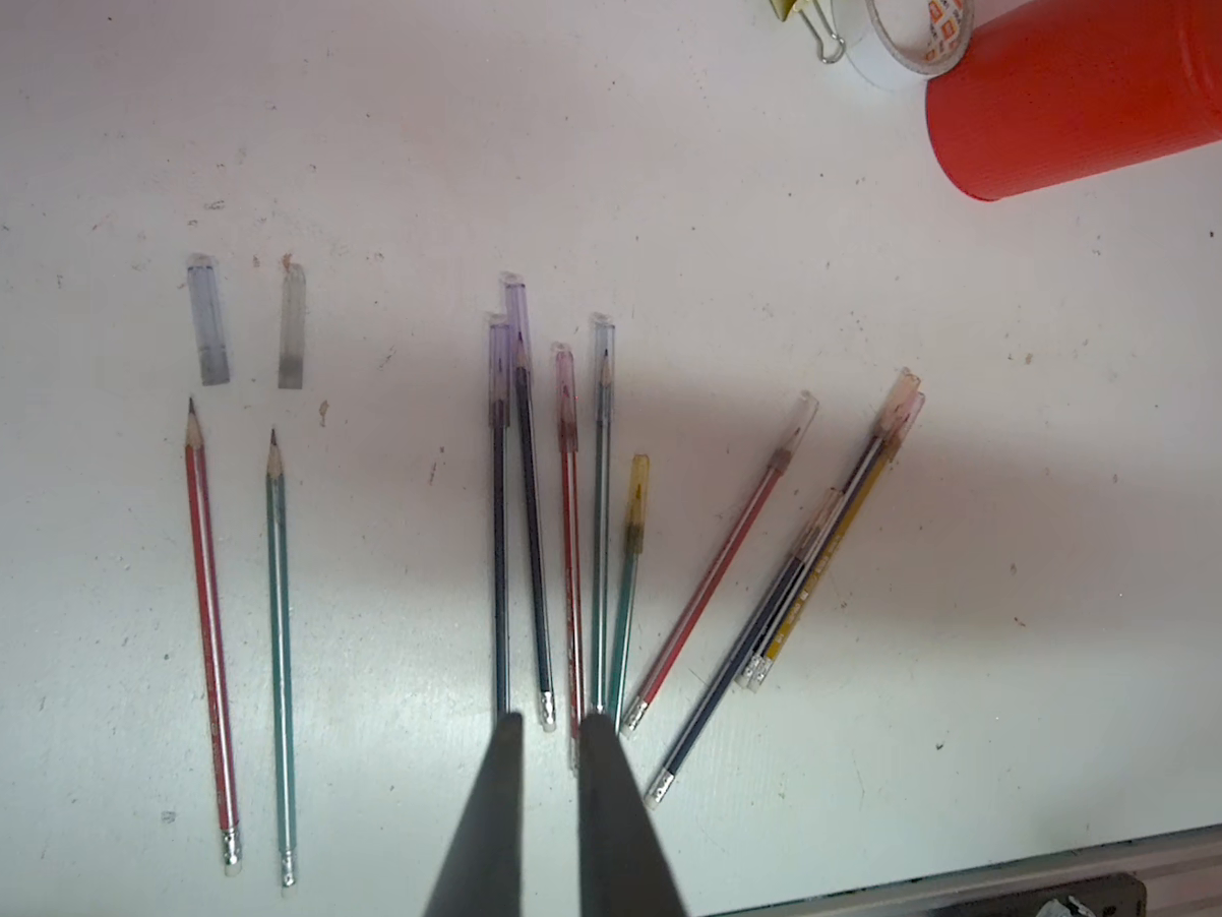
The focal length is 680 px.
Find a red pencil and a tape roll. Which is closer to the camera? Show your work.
Red pencil: at (196, 445), depth ≈ 28.3 cm
Tape roll: at (908, 26), depth ≈ 43.9 cm
Comparison: 28.3 < 43.9
Closer: red pencil
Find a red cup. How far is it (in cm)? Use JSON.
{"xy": [1118, 72], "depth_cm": 34.7}
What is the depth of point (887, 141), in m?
0.431
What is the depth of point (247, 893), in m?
0.292
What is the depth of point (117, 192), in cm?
27.7
